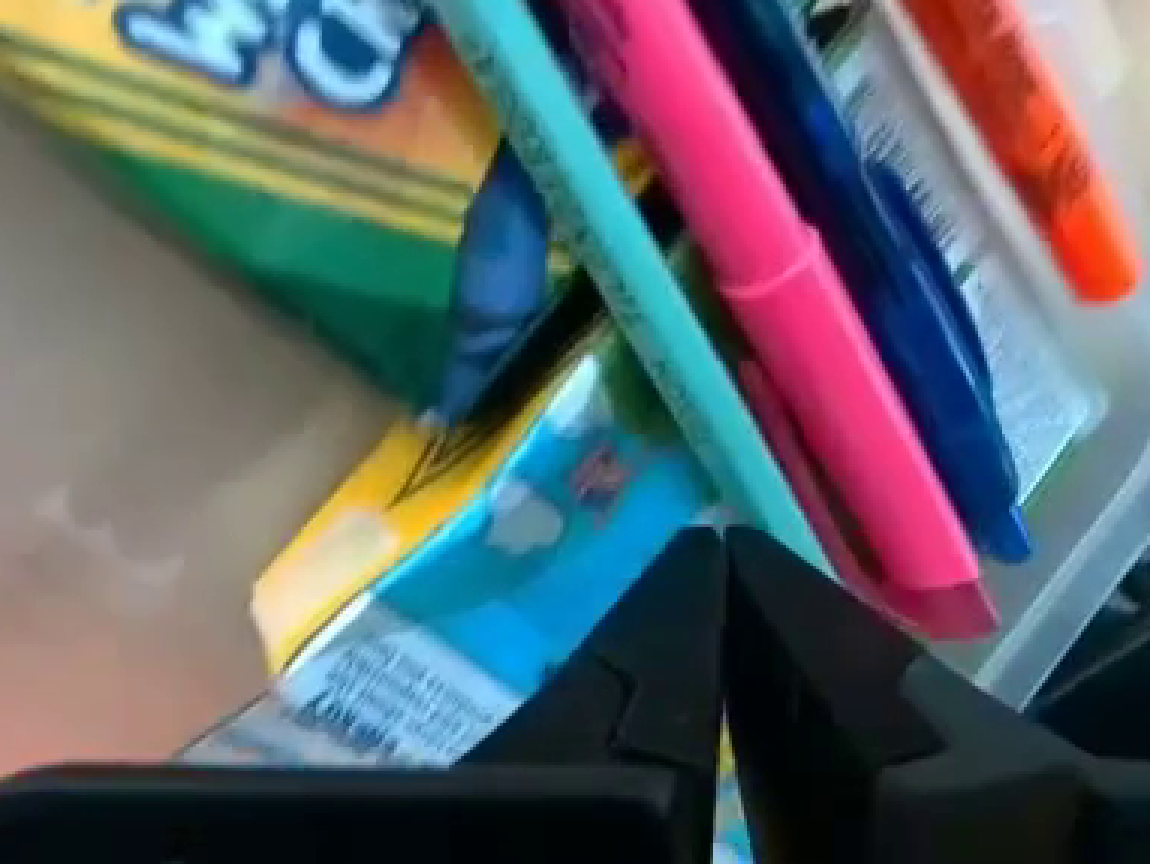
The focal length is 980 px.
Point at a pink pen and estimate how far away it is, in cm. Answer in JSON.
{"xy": [624, 19], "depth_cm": 8.8}
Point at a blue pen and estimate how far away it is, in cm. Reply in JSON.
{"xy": [877, 242], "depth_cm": 10.8}
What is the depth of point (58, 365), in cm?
10.8
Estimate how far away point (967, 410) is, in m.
0.118
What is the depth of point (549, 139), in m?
0.088
